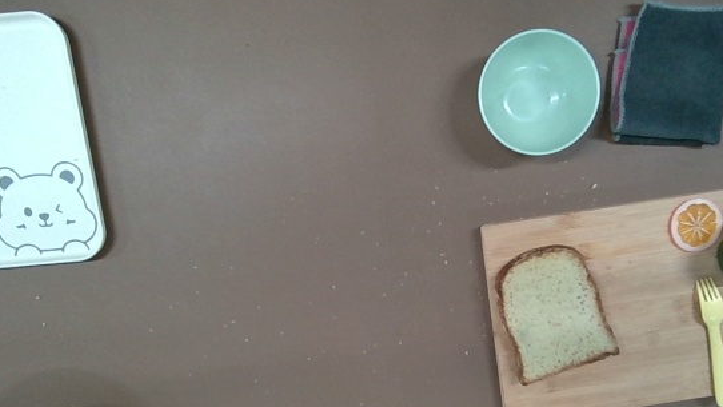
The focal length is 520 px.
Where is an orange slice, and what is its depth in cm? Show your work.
Pixel: (698, 219)
Endpoints: (670, 224), (722, 224)
Size in pixels = 722 − 670 = 52 px
True size ≈ 5.7 cm
Depth = focal length × true size / size in pixels = 520 × 5.7 / 52 = 57.0 cm
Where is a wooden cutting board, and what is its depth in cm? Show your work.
Pixel: (644, 278)
Endpoints: (628, 204), (655, 404)
Size in pixels = √((655 − 628)² + (404 − 204)²) = 202 px
True size ≈ 23.7 cm
Depth = focal length × true size / size in pixels = 520 × 23.7 / 202 = 61.0 cm
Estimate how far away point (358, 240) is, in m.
0.586
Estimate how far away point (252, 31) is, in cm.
54.9
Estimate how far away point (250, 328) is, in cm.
60.6
